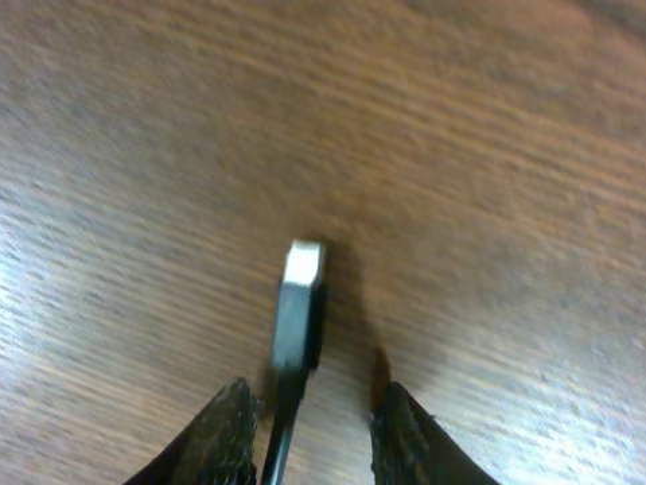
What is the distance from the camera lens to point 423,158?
0.294ft

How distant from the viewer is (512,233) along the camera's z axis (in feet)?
0.301

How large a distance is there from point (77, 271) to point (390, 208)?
2.81 inches

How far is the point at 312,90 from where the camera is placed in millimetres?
88

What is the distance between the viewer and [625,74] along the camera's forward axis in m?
0.084

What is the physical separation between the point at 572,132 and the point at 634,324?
0.142 feet

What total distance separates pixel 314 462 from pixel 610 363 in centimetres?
7.1

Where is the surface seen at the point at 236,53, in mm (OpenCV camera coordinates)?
(-18, -38, 88)

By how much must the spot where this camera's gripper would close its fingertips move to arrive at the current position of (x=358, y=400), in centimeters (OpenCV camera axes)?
(1.0, 0.2, 0.6)

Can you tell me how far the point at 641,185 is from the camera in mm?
88

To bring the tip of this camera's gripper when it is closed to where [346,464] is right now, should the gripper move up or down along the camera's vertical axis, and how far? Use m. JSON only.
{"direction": "down", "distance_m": 0.018}

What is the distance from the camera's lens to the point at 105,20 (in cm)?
8.7

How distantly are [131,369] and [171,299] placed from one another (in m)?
0.021

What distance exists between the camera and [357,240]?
0.094 metres

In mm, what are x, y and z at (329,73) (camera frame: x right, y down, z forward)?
(1, -34, 87)

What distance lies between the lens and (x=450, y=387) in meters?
0.099

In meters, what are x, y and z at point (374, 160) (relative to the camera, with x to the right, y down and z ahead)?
(0.011, -0.017, 0.090)

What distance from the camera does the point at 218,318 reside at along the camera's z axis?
0.098 meters

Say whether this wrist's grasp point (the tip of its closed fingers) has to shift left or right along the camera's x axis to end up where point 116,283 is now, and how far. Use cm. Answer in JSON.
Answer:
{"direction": "left", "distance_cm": 4.5}

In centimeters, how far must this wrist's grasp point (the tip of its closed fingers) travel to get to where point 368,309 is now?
2.3

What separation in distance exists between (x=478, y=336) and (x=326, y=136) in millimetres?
54

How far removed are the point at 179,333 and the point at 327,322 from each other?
0.034m
